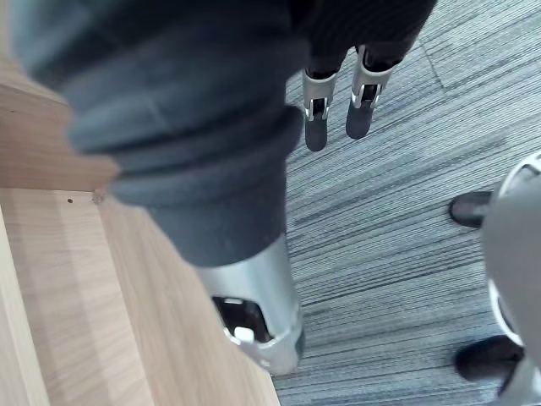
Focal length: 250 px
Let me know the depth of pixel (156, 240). 691 mm
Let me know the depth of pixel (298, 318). 82 mm
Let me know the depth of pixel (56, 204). 682 mm
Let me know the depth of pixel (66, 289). 631 mm
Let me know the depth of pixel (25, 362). 267 mm
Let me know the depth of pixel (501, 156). 459 mm
